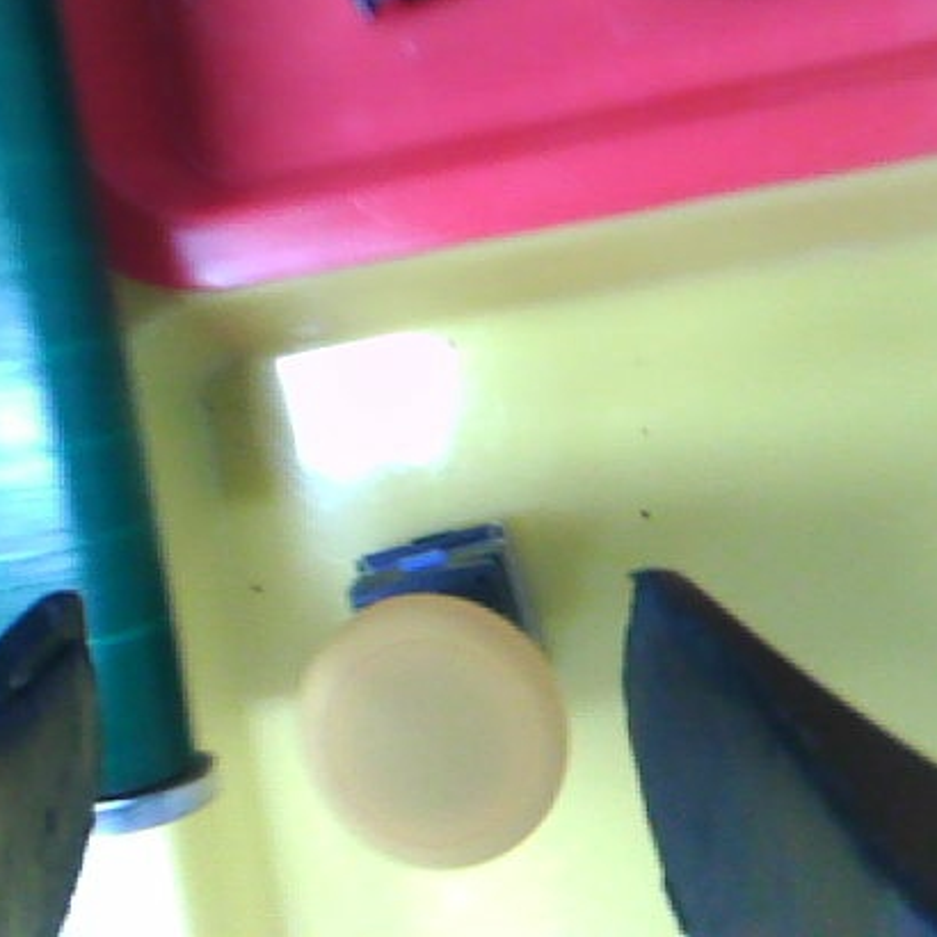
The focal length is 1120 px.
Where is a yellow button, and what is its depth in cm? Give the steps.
Location: (435, 730)
Opposite edges: (434, 595), (434, 865)
Size in pixels = 865 − 595 = 270 px
Physical size ≈ 3.6 cm
Distance from the camera = focal length × physical size ÷ size in pixels = 1120 × 3.6 ÷ 270 = 14.9 cm
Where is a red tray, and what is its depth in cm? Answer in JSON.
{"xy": [277, 135], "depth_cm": 24.1}
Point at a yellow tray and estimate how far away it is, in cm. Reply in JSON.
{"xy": [805, 398], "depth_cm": 22.4}
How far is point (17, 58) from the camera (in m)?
0.181
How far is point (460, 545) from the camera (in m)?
0.227
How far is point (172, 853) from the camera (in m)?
0.219
